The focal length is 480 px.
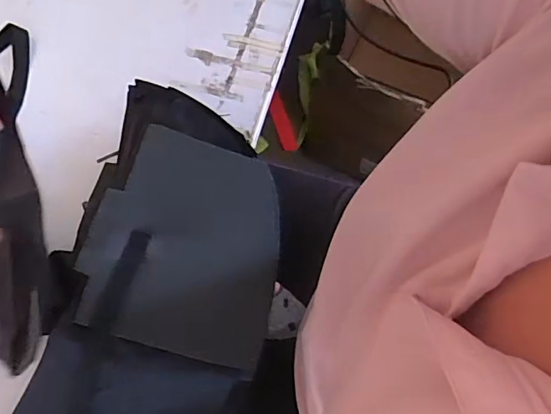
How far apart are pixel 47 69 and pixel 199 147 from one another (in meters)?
0.27

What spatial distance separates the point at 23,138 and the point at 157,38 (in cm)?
21.4

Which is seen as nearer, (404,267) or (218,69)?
(404,267)

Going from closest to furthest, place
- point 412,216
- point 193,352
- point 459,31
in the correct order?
point 459,31 → point 412,216 → point 193,352

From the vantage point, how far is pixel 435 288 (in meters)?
0.28

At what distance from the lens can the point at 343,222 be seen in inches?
14.84

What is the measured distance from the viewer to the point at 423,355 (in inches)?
10.80

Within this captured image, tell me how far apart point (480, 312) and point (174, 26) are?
21.61 inches

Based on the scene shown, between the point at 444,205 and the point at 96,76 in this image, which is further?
the point at 96,76

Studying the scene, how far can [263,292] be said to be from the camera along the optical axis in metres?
0.50

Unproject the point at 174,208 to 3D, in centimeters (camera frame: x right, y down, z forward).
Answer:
(-10.8, 0.1, 51.0)

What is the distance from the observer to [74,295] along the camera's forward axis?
477 mm

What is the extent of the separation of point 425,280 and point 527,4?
15.4 centimetres

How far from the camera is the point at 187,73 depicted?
621 millimetres

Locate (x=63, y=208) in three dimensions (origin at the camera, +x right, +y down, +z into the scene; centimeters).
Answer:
(-25.1, 0.1, 56.4)

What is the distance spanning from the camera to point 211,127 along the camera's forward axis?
526 mm

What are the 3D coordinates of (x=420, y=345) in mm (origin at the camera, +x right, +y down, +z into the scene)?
(85, 81, 279)

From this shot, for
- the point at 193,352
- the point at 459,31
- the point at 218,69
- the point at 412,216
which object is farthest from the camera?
the point at 218,69

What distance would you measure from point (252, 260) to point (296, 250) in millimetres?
154

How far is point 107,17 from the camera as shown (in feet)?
2.15

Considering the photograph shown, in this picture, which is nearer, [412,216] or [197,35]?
[412,216]

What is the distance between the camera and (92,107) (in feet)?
2.00

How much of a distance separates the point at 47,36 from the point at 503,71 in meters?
0.61
